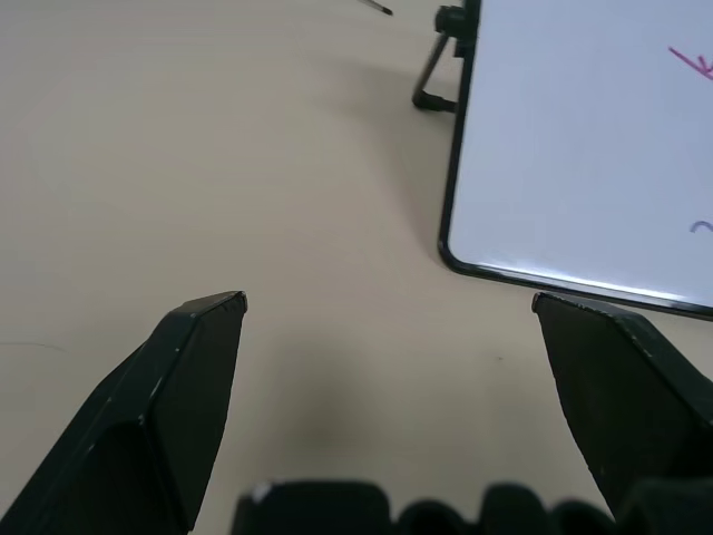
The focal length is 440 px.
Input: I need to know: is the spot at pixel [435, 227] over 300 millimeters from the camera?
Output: No.
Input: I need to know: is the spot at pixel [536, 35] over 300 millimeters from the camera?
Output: No.
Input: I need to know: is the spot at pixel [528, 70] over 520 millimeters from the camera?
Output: No.
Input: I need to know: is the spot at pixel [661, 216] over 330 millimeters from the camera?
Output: No.
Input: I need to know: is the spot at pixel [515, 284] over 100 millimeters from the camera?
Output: Yes.
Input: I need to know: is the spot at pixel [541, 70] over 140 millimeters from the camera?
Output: Yes.
